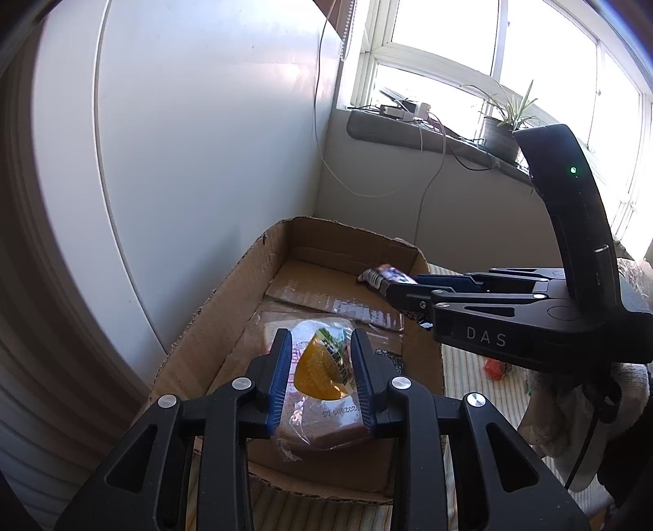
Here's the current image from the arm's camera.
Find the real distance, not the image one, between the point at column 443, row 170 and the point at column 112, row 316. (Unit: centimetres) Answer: roughly 70.5cm
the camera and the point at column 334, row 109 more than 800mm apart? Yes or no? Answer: no
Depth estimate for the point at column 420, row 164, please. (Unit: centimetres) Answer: roughly 58.0cm
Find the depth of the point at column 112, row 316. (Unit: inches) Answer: roughly 4.3in
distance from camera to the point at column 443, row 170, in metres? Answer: roughly 0.569m
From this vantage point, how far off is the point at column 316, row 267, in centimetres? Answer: roughly 31.3cm
